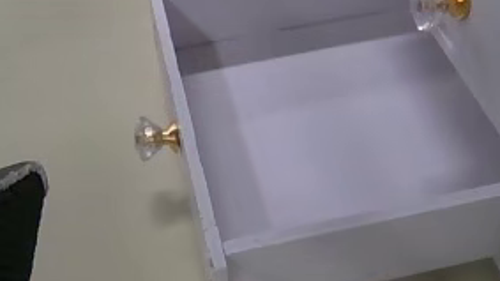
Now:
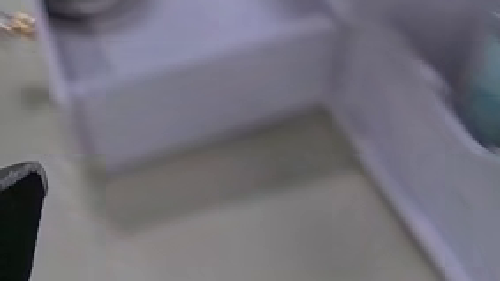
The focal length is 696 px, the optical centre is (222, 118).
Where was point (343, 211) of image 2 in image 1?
out of view
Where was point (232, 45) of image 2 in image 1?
[408, 208]
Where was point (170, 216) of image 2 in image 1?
out of view
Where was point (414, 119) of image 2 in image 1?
out of view
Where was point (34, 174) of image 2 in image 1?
on the gripper
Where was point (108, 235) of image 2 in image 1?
out of view
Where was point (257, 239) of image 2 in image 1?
out of view
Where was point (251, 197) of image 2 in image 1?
out of view
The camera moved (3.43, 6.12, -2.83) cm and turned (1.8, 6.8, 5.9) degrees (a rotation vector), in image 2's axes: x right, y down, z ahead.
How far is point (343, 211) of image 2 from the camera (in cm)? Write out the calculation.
Match in image 1: out of view, so can't triangulate
Depth ≈ 28.5 cm
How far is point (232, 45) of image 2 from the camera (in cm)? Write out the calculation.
Match in image 1: (408, 208)
Lens distortion: small
Corrected for the turn = (408, 208) rotated by (-1.8, -6.8, -5.9) degrees = (332, 213)
Shift in y = 213 − 45 = 168 px
Pixels from centre = 213 − 118 = 95 px
Depth = (focal length × move down − pixels from centre × move ahead) / shift = (696 × 6.12 − 95 × (-2.83)) / 168 = (4259.52 − (-268.85)) / 168 = 4528.37 / 168 = 27.0 cm
